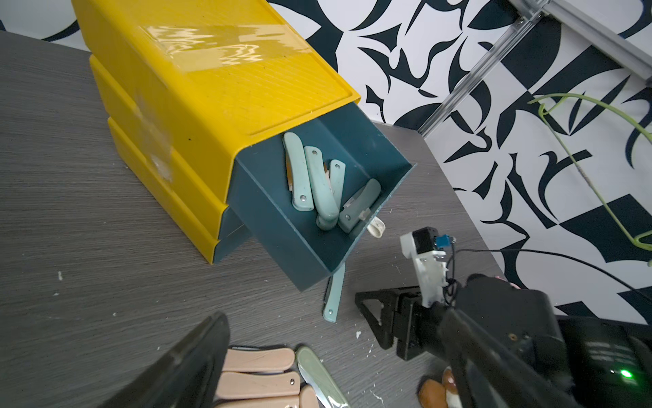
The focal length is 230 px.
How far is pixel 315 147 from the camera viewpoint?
301 millimetres

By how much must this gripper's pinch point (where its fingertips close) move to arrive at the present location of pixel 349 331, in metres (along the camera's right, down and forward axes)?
(0.026, 0.146, 0.259)

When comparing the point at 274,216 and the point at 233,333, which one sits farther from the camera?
the point at 233,333

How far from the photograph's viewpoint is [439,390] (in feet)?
1.15

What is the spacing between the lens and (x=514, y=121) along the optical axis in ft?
2.22

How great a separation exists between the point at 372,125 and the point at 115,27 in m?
0.25

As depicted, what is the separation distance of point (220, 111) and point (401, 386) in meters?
0.42

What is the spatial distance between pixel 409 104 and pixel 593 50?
0.43m

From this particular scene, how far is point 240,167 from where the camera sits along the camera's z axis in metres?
0.16

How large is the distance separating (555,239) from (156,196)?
88.3 cm

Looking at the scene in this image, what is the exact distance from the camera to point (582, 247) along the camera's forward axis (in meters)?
0.56

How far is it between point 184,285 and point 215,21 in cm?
28.1

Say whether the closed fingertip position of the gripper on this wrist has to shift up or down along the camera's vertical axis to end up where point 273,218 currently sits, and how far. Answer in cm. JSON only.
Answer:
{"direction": "up", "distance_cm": 3.5}

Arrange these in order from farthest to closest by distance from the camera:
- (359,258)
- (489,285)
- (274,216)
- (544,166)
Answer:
(544,166), (359,258), (489,285), (274,216)

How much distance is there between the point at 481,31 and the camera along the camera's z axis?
0.65m

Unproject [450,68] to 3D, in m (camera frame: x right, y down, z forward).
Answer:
(0.374, -0.378, 0.720)

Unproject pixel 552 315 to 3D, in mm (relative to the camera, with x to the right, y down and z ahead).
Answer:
(161, 81, 166)

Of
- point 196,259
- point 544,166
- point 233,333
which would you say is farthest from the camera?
point 544,166

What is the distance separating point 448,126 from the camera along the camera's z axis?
2.792 feet

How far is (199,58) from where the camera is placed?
0.18 meters

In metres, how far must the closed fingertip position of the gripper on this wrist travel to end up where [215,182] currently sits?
0.15

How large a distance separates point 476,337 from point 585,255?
2.450ft

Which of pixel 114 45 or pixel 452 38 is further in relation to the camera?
pixel 452 38

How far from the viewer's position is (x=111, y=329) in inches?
9.42

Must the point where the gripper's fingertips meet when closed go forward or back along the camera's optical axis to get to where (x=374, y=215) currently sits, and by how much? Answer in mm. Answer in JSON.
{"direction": "forward", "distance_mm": 97}

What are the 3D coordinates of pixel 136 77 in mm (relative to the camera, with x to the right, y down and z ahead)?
(-164, -93, 190)

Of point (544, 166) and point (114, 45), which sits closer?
point (114, 45)
